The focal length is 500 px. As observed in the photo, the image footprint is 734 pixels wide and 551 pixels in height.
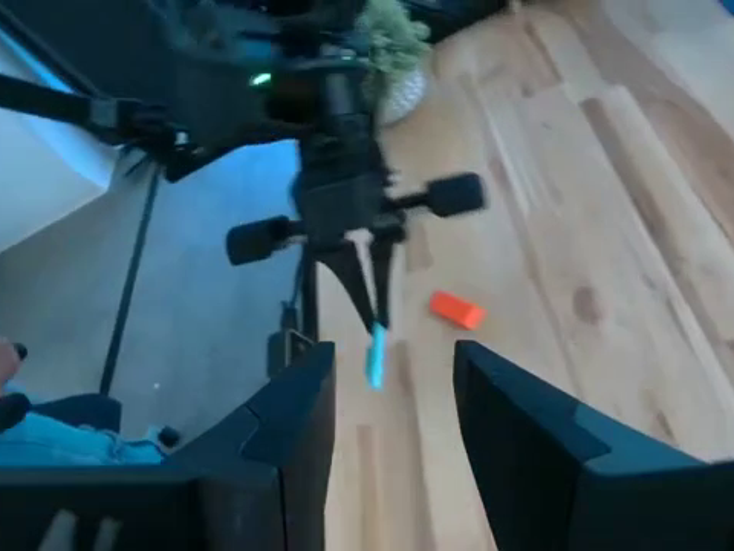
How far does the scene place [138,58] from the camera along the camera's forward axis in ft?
8.809

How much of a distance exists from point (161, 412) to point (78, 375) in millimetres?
693

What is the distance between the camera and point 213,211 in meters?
2.484

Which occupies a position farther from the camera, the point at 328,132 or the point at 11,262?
the point at 11,262

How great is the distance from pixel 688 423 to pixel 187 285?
2206mm

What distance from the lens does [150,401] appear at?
1.985 m

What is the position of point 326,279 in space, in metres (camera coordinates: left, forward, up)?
(0.046, 0.556, -0.004)

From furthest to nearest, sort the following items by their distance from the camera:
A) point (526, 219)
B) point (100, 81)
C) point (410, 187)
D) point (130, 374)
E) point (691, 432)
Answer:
point (100, 81)
point (130, 374)
point (410, 187)
point (526, 219)
point (691, 432)

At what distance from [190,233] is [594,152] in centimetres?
229.4

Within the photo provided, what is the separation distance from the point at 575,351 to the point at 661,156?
0.196 m

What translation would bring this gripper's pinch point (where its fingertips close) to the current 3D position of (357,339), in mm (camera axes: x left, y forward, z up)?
(18, 385, -44)

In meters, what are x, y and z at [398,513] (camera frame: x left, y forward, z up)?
(-0.024, 0.387, -0.186)

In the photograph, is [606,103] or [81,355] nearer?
[606,103]

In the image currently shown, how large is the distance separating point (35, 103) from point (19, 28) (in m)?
2.471

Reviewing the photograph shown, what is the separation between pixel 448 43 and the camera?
2.210 ft

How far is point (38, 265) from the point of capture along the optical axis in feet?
10.355

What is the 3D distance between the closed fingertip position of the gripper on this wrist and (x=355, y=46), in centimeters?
22.8

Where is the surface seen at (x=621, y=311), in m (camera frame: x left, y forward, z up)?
(-0.198, 0.389, -0.028)

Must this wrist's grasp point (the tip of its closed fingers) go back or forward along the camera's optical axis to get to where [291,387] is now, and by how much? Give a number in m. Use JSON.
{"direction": "back", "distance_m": 0.029}

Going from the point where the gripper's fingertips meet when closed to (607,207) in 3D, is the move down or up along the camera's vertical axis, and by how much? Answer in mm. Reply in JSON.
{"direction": "up", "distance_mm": 79}

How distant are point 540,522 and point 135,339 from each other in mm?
2452

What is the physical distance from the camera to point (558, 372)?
0.387 m

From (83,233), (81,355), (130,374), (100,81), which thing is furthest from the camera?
(83,233)

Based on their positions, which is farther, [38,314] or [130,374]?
[38,314]

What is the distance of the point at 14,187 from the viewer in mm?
3083

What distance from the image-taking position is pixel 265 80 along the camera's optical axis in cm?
25.4

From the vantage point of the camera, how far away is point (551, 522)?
0.066m
